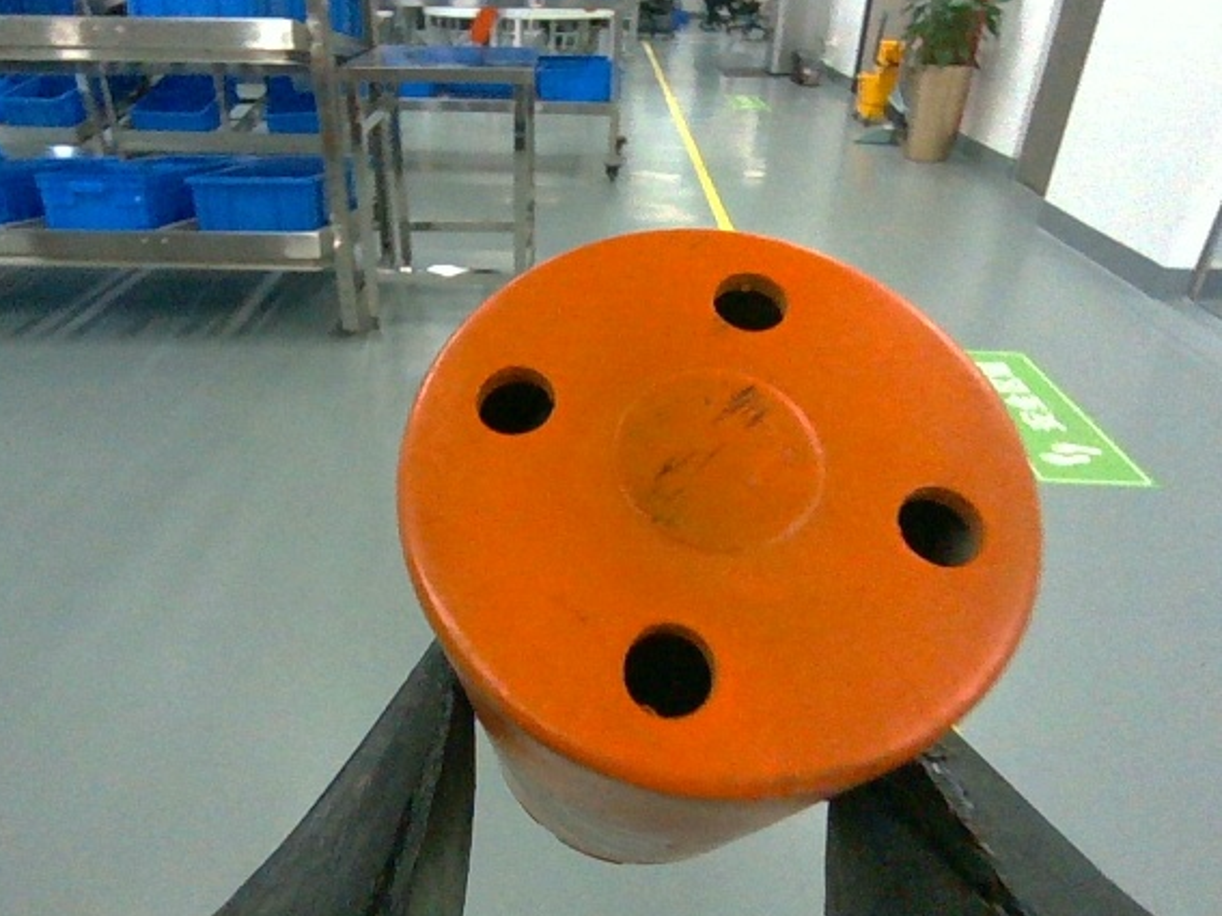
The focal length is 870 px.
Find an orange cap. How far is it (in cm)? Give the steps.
Location: (716, 535)
Opposite edges: (399, 516), (1037, 516)
Apparent size = 1037 - 399 = 638 px
True size ≈ 4.7 cm
Distance from the camera = focal length * true size / apparent size = 870 * 4.7 / 638 = 6.4 cm
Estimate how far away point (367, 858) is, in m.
0.067
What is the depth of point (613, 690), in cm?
6.1
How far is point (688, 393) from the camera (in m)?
0.065
